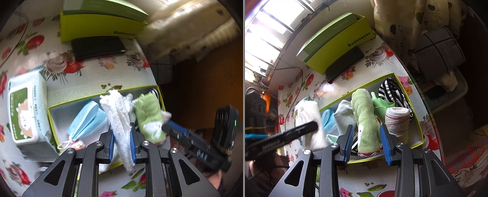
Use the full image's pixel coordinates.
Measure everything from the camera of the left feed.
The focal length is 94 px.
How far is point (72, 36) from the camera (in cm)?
18.3
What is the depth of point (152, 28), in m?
0.26
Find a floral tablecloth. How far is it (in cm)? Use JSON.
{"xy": [91, 73], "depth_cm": 21.3}
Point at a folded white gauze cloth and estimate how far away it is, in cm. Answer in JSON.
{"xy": [117, 115], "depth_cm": 9.1}
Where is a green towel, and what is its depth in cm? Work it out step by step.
Pixel: (149, 116)
Edges: (137, 122), (162, 115)
Apparent span = √((162 - 137)² + (122 - 115)²) = 26 px
True span ≈ 5.7 cm
Depth = focal length · true span / apparent span = 94 · 5.7 / 26 = 20.6 cm
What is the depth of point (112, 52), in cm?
24.6
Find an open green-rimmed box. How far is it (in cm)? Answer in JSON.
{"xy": [76, 100], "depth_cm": 15.8}
